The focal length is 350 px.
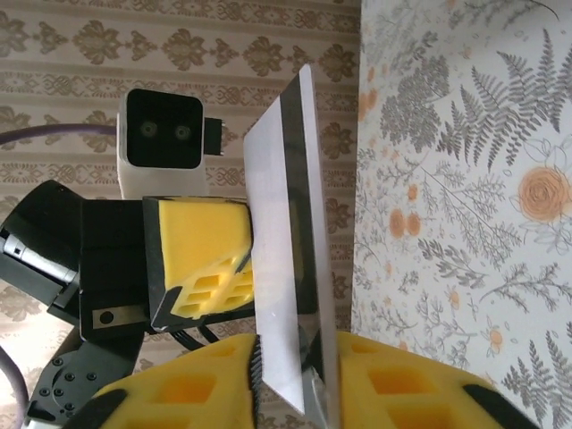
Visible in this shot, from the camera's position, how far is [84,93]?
563 mm

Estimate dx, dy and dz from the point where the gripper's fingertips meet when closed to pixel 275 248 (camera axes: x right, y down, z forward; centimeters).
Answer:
(-0.5, -2.5, 1.2)

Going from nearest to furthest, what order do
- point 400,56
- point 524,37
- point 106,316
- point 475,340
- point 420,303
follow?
point 106,316 → point 524,37 → point 475,340 → point 420,303 → point 400,56

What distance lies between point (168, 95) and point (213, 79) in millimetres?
445

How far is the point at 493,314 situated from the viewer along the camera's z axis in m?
0.303

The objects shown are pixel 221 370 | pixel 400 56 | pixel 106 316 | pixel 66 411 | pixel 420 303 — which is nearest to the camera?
pixel 221 370

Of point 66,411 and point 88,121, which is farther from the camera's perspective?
point 88,121

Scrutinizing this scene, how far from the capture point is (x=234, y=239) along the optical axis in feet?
0.401

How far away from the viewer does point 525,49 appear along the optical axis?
268mm

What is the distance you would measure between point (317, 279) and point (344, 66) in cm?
63.5

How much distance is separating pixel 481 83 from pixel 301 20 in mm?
408

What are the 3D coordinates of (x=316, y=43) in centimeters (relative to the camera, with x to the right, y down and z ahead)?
(5.1, -30.9, 62.8)

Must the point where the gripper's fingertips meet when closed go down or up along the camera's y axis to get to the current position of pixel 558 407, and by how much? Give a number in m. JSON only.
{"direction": "down", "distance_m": 0.102}

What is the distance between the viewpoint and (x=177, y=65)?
1.925ft

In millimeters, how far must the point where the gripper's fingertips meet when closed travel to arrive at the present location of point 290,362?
9

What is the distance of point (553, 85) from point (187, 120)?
0.255m

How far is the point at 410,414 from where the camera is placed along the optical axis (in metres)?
0.057

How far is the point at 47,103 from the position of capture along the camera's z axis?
21.80 inches

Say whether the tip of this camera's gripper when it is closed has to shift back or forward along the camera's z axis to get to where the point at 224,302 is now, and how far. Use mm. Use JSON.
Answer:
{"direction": "forward", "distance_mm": 61}

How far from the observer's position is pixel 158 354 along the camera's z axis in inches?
23.62

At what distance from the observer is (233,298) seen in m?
0.159

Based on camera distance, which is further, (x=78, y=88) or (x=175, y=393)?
(x=78, y=88)

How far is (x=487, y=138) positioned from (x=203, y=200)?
0.919ft

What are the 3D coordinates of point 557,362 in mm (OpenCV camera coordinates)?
(191, 106, 246)

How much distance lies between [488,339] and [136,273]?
299mm

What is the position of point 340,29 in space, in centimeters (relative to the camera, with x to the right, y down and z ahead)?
(9.4, -33.8, 63.3)

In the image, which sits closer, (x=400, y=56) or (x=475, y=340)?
(x=475, y=340)
